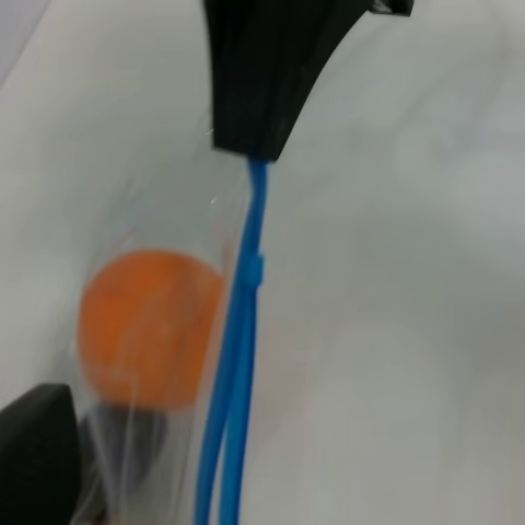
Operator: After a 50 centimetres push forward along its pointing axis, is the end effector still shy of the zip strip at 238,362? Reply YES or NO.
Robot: NO
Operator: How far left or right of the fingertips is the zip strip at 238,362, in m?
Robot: 0.039 metres to the left.
